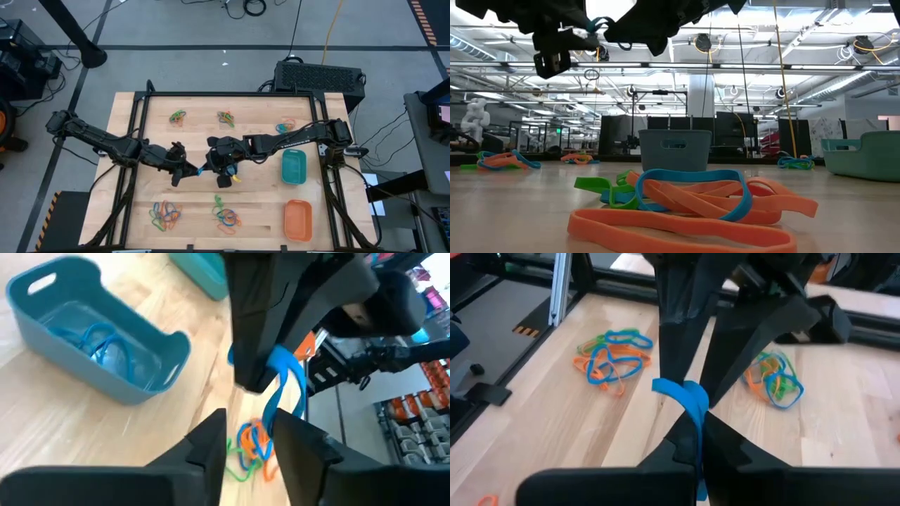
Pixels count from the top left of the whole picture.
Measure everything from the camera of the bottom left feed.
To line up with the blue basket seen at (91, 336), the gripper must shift left.
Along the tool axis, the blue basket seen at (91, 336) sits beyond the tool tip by 7 inches.
